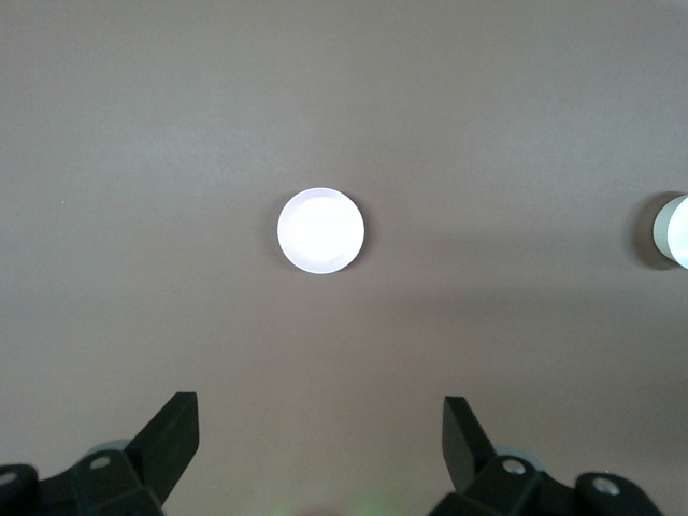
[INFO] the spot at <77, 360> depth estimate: 65.0 centimeters
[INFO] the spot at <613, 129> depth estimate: 59.8 centimeters
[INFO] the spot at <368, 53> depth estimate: 57.8 centimeters
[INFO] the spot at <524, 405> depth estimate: 66.7 centimeters
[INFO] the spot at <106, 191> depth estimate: 60.7 centimeters
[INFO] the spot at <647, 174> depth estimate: 60.8 centimeters
